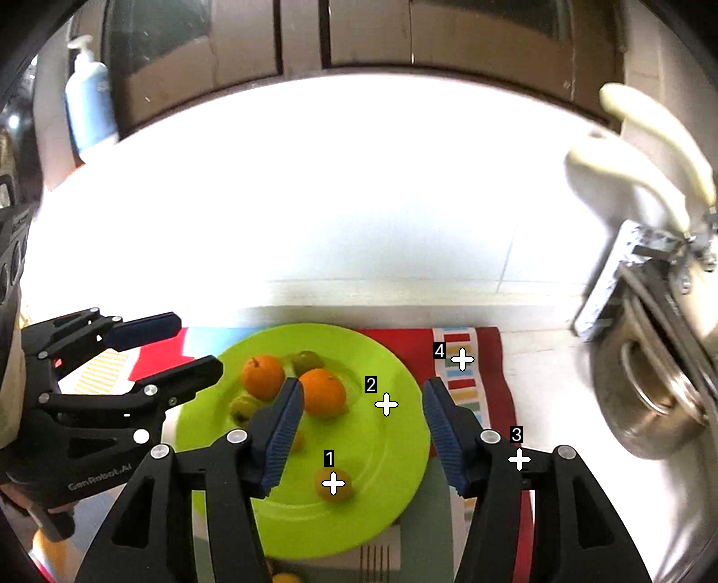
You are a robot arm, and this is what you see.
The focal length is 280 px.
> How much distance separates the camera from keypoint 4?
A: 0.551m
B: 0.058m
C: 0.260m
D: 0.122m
C
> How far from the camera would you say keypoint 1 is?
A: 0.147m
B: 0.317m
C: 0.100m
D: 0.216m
A
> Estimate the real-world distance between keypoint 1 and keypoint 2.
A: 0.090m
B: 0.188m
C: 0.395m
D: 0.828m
A
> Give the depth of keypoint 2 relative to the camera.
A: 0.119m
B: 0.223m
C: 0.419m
B
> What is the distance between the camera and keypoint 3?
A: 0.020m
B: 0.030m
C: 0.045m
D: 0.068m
D
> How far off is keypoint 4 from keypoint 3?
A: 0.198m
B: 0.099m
A
